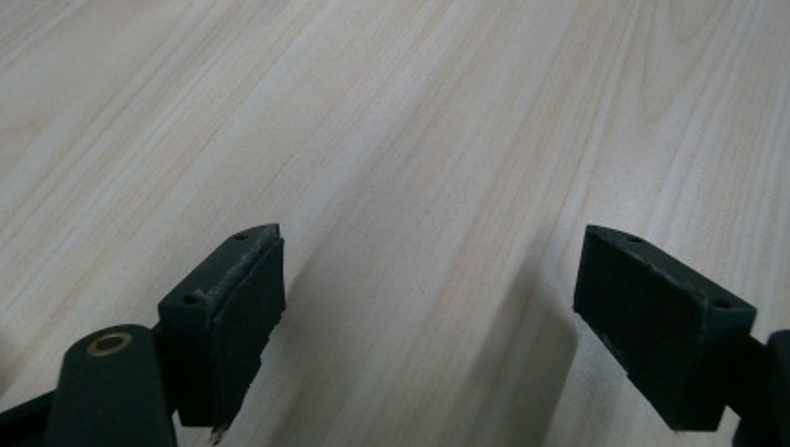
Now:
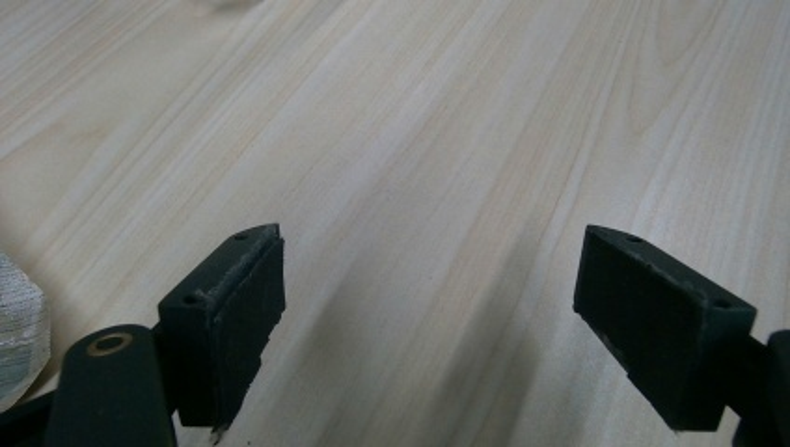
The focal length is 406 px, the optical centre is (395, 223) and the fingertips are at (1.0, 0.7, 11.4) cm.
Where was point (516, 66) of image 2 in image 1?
[516, 45]
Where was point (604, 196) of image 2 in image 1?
[616, 193]
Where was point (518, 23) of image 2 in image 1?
out of view
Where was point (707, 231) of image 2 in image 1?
[731, 232]
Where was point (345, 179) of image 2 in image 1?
[323, 178]
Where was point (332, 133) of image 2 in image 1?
[307, 124]
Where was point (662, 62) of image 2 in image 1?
[677, 39]
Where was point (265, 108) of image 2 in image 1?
[229, 96]
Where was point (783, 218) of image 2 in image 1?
out of view
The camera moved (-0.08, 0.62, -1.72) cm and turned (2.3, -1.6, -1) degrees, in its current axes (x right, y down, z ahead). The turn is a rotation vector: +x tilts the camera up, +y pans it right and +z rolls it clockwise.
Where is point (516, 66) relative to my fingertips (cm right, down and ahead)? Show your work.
Match in image 1: (516, 45)
Lens distortion: small
With the camera's turn undone = (516, 45) rotated by (-2.3, 1.6, 1) degrees = (529, 65)
Disparity in x = 529 - 516 = 13 px
Pixels from centre = 529 - 395 = 134 px
Depth = (focal length * move right - pixels from centre * move ahead) / disparity = (406 * (-0.08) - 134 * (-1.72)) / 13 = (-32.48 - (-230.48)) / 13 = 198 / 13 = 15.2 cm
Right of the camera = (x - centre x) * depth / focal length = (516 - 395) * 15.2 / 406 = 4.5 cm
Down from the camera = (y - centre y) * depth / focal length = (66 - 223) * 15.2 / 406 = -5.9 cm
From the fingertips = (right, down, depth) - fingertips = (4.5, -5.9, 15.2) - (1.0, 0.7, 11.4) = (3.5, -6.6, 3.8) cm
Between the fingers? no
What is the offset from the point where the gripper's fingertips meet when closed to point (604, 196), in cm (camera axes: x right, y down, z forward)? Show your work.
Match in image 1: (616, 193)
Lens distortion: small
With the camera's turn undone = (616, 193) rotated by (-2.3, 1.6, 1) degrees = (631, 213)
Disparity in x = 631 - 604 = 27 px
Pixels from centre = 631 - 395 = 236 px
Depth = (focal length * move right - pixels from centre * move ahead) / disparity = (406 * (-0.08) - 236 * (-1.72)) / 27 = (-32.48 - (-405.92)) / 27 = 373.44 / 27 = 13.8 cm
Right of the camera = (x - centre x) * depth / focal length = (604 - 395) * 13.8 / 406 = 7.1 cm
Down from the camera = (y - centre y) * depth / focal length = (196 - 223) * 13.8 / 406 = -0.9 cm
From the fingertips = (right, down, depth) - fingertips = (7.1, -0.9, 13.8) - (1.0, 0.7, 11.4) = (6.1, -1.6, 2.4) cm
Between the fingers? no
